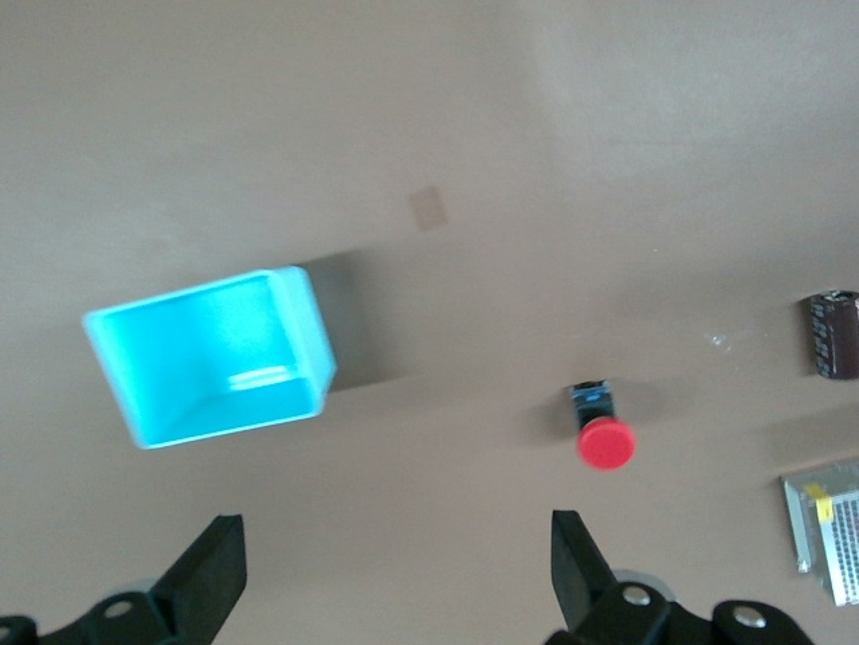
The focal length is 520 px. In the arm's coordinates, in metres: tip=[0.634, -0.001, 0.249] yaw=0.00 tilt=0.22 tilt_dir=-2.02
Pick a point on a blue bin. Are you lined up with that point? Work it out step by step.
Blue bin: pixel (214, 358)
Where the gripper would land: (452, 314)
Gap right in the image ≈ -0.203 m
Gap up in the image ≈ -0.041 m
Image right, in the arm's axes = (cos(yaw), sin(yaw)) = (cos(0.00), sin(0.00)) = (1.000, 0.000)
Image up, in the arm's axes = (-sin(yaw), cos(yaw)) = (0.000, 1.000)
Move = gap right × image right + gap up × image up = -0.203 × (1.000, 0.000) + (-0.041) × (0.000, 1.000) = (-0.203, -0.041) m
New position = tip + move = (0.634, -0.001) + (-0.203, -0.041) = (0.431, -0.042) m
Distance to move = √((-0.203)² + (-0.041)²) = 0.207 m
Lined up (within 0.02 m)? 0.207 ≥ 0.02, so no
